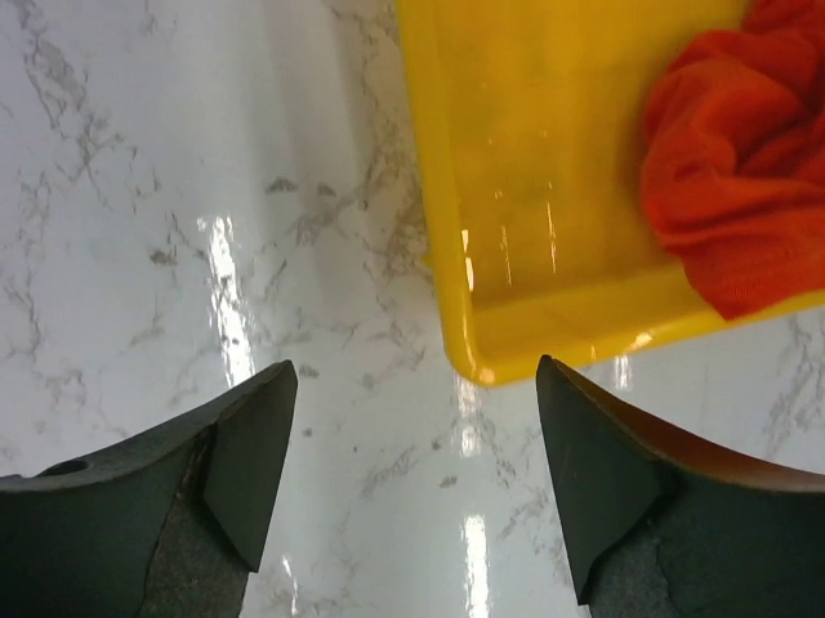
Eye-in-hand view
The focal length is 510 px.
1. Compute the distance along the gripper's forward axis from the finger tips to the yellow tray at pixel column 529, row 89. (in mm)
157
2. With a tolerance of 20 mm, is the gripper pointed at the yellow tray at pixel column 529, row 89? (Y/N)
N
